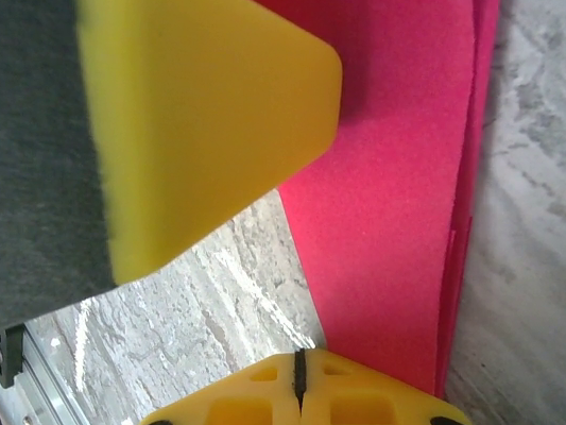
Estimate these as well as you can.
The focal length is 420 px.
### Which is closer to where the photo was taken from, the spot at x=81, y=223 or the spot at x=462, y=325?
the spot at x=81, y=223

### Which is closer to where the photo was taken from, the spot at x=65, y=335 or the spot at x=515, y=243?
the spot at x=515, y=243

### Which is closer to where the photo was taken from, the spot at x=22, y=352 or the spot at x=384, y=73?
the spot at x=384, y=73

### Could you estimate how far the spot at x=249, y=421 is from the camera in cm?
approximately 7.2 cm

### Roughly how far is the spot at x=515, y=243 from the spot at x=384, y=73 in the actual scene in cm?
approximately 3.4 cm

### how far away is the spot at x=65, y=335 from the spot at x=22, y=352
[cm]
approximately 9.2 cm

